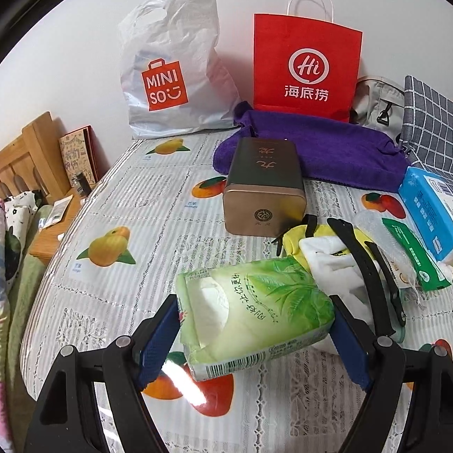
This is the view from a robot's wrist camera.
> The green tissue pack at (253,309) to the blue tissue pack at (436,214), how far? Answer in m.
0.285 metres
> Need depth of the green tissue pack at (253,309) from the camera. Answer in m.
0.093 metres
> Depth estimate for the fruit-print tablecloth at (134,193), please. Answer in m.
0.287 metres
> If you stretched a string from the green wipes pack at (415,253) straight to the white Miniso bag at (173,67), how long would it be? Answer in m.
0.465 metres
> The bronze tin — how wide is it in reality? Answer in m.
0.075 metres
